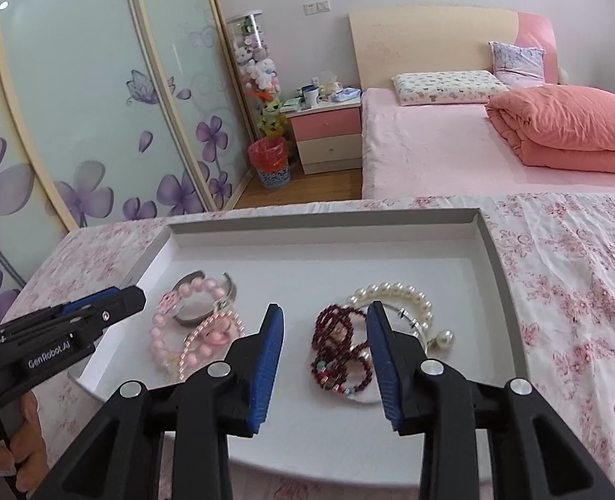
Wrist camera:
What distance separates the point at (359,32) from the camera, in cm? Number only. 154.6
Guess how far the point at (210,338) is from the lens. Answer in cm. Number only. 21.5
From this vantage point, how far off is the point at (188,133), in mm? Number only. 1462
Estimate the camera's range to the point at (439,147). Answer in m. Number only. 1.027
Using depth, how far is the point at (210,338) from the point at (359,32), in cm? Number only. 201.0
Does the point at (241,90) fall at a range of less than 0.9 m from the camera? No
